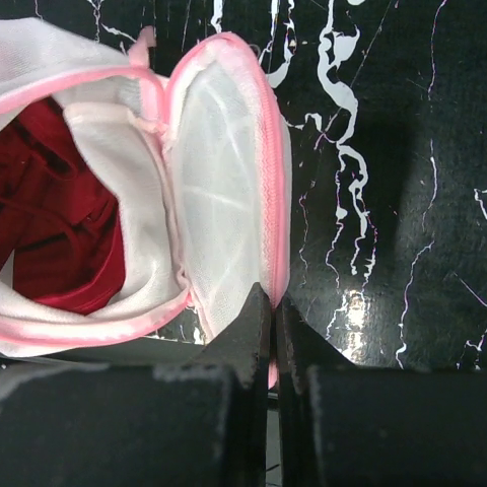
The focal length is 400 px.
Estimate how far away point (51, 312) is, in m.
0.22
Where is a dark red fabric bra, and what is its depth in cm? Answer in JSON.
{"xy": [32, 202], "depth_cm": 26.0}
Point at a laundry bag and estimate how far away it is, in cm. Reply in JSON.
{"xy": [123, 192], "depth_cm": 21.3}
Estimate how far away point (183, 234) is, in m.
0.23
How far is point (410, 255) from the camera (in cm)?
24.8
